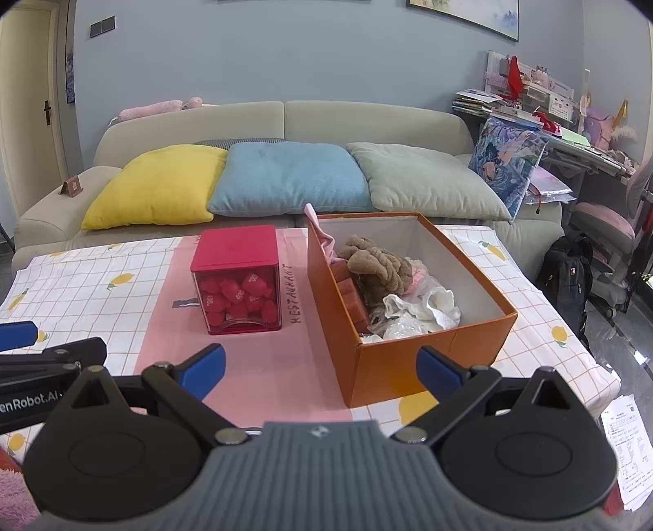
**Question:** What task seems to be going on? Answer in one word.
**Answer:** Tidying

**Question:** What's the depth of the orange box at pixel (x=387, y=371) in this frame, in inches?
**Answer:** 12.6

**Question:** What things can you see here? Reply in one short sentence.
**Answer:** There are cushions on a sofa, an open box of cloths, a container of small rounded items, a table, a cluttered desk, a chair, a backpack and robot grippers.

**Question:** Please tell me the depth of the spot at pixel (x=144, y=354) as seen from the camera. In inches, please.
**Answer:** 15.7

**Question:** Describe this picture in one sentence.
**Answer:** Black robot grippers are in front of a table with a container and an open box of cloths on it, with a pale sofa holding three cushions behind.

**Question:** Estimate how far from the lens the pink cloth at pixel (x=311, y=213) is. In inches, please.
**Answer:** 19.8

